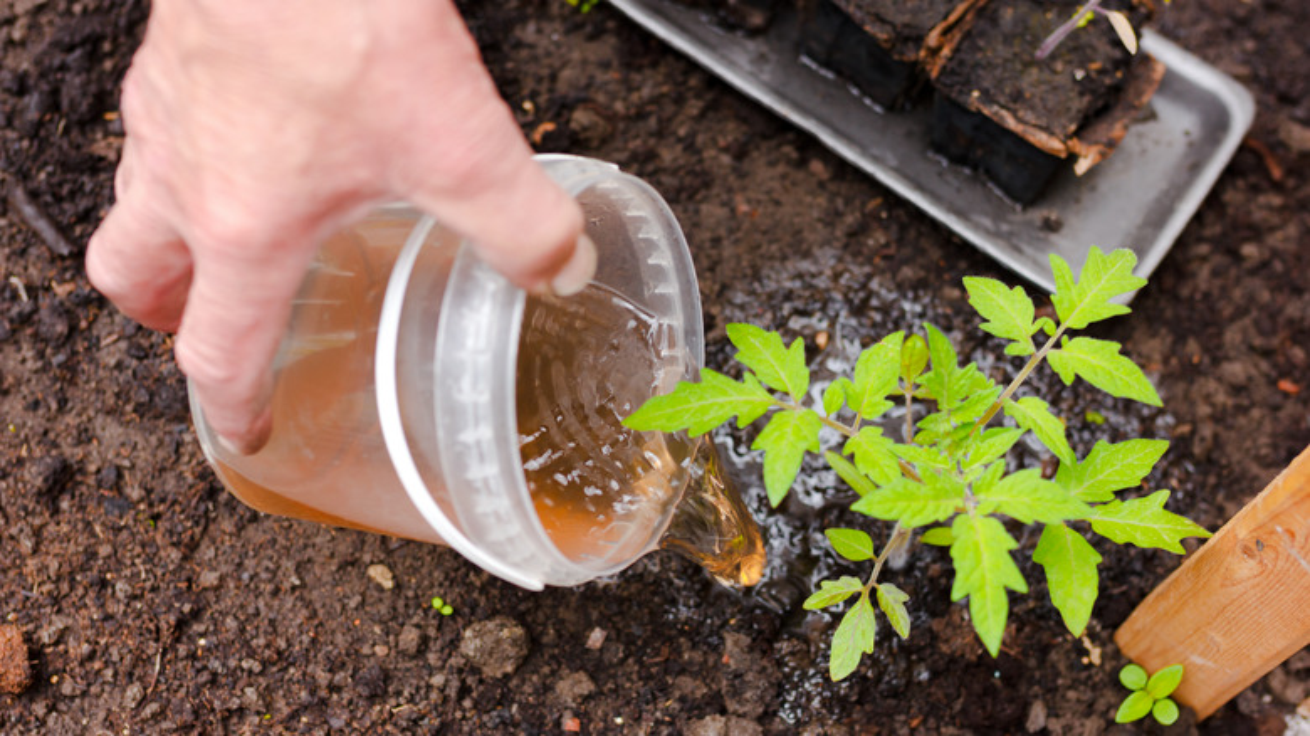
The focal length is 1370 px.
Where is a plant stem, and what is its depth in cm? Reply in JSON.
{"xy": [1018, 380], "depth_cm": 43.2}
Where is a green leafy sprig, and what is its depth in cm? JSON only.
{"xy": [953, 454], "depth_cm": 43.2}
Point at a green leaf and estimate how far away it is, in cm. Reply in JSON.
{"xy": [702, 405], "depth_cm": 40.4}
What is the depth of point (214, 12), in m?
0.366
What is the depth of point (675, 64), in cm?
64.6
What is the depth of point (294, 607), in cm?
52.8
